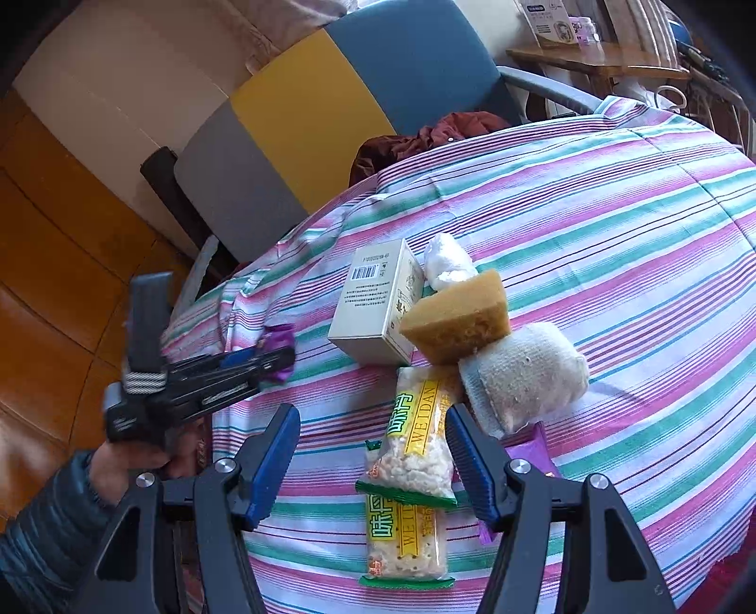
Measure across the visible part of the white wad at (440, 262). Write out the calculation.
Real span: about 4.0 cm
Edge pixels: (422, 270), (465, 251)
Span in pixels = sqrt((465 - 422)^2 + (270 - 251)^2) = 47 px
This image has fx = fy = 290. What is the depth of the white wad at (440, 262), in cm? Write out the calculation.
Depth = focal length * real span / span in pixels = 290 * 4.0 / 47 = 24.7 cm
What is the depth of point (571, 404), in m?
0.154
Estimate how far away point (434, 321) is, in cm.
17.8
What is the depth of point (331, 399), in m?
0.256
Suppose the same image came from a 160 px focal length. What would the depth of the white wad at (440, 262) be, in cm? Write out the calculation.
Depth = focal length * real span / span in pixels = 160 * 4.0 / 47 = 13.6 cm
